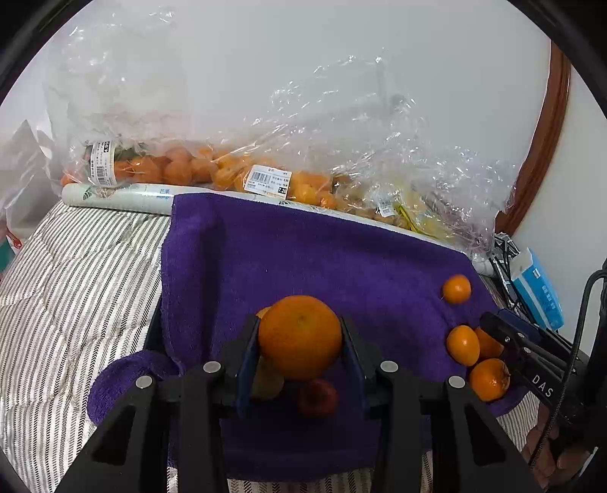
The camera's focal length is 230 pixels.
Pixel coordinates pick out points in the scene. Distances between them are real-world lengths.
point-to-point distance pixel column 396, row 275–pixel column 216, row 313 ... 7in.
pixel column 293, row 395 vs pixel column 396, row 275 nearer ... Pixel column 293, row 395.
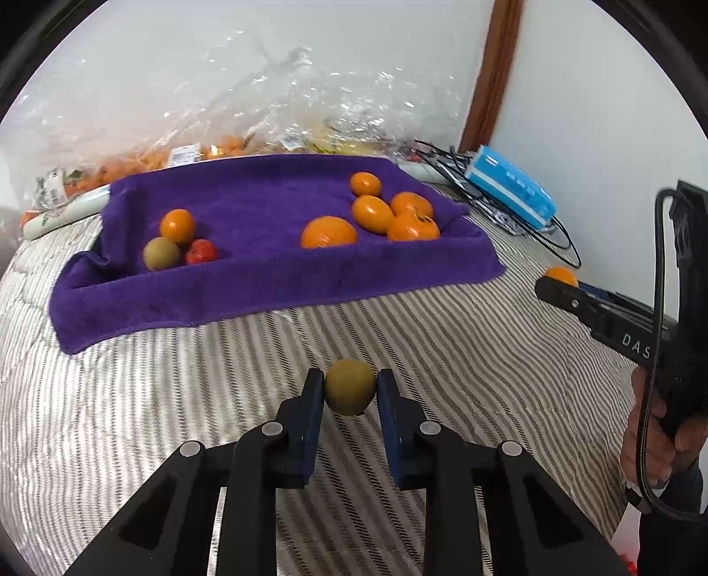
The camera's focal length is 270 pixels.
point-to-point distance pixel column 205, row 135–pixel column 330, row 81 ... 8in.
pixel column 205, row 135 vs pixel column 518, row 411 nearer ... Pixel column 518, row 411.
